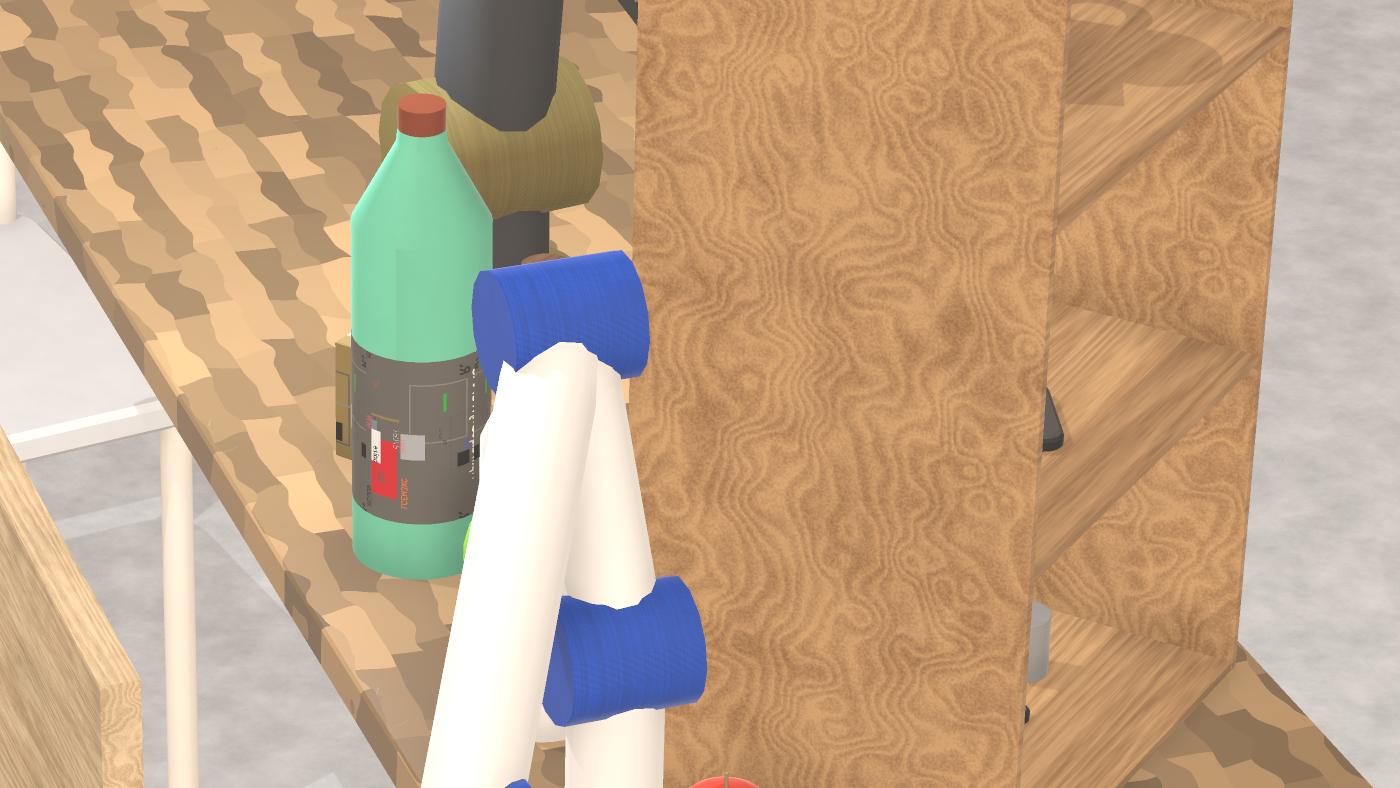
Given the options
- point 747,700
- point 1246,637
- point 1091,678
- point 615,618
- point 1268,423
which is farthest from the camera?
point 1268,423

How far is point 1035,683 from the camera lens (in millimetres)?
3158

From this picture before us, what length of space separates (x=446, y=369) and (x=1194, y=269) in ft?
1.544

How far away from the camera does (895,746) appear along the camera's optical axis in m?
2.933

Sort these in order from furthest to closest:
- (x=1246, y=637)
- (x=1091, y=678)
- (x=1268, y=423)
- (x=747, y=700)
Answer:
(x=1268, y=423) → (x=1246, y=637) → (x=1091, y=678) → (x=747, y=700)

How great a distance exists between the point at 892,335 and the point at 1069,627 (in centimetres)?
45.6

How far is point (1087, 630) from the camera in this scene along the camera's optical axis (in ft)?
10.553

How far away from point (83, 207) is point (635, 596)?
105.9cm

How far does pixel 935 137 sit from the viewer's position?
275.3cm

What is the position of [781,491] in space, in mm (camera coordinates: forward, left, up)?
(2900, -46, -55)

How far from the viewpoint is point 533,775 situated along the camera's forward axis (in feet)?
10.037

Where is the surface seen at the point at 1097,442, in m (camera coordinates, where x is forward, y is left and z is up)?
(2.984, -0.230, -0.028)

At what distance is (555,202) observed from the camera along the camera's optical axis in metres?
3.512

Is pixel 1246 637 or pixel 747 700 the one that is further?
pixel 1246 637

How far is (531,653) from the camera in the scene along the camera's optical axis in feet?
8.853

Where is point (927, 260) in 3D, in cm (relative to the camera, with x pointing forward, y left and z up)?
(278.8, -12.3, 7.2)

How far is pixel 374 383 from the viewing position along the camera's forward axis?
126.29 inches

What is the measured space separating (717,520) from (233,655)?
209.7 centimetres

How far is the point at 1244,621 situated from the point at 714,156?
2338 mm

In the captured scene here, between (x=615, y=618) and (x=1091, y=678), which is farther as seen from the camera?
(x=1091, y=678)

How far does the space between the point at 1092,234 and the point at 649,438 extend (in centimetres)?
34.3

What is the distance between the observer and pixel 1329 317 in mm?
5675
